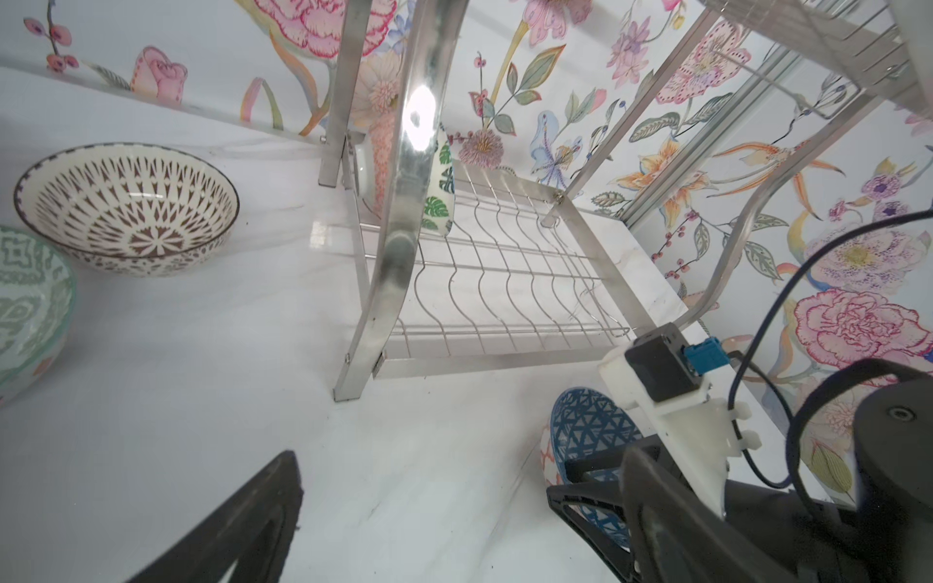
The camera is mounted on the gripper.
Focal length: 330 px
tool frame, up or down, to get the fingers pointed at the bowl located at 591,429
down
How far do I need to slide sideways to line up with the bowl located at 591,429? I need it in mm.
128 mm right
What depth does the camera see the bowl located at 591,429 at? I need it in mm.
319 mm
